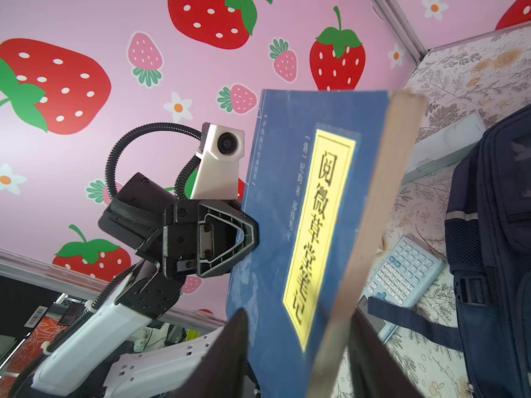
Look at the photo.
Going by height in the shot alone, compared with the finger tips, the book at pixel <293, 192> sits higher.
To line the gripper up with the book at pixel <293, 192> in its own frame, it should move 0.1 cm to the left and 3.5 cm up.
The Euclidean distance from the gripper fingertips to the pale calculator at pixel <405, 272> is 32.1 cm.
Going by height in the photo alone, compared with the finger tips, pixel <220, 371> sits lower.
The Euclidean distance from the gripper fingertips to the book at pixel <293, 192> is 5.6 cm.
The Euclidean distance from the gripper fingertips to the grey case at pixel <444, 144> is 42.7 cm.
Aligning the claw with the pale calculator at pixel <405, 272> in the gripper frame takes 17.5 cm to the right and 17.8 cm down.
